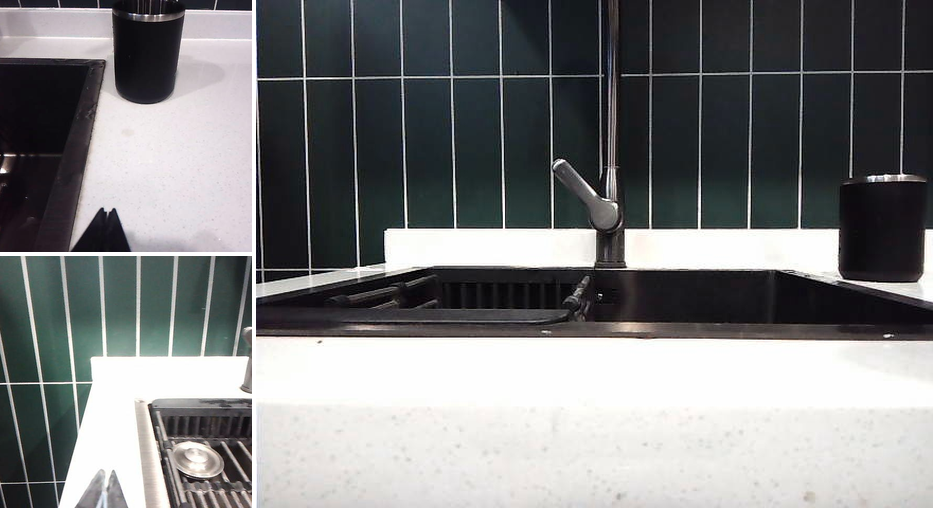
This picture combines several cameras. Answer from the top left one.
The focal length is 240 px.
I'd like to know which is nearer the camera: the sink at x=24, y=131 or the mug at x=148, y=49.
mug

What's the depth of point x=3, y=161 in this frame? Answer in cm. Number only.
49.9

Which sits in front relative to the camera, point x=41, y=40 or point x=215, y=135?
point x=215, y=135

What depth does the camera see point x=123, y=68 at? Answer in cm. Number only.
29.8

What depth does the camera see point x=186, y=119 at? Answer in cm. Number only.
29.0

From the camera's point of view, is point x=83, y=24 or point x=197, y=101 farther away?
point x=83, y=24

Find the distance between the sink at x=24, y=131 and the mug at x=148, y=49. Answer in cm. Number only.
32.0

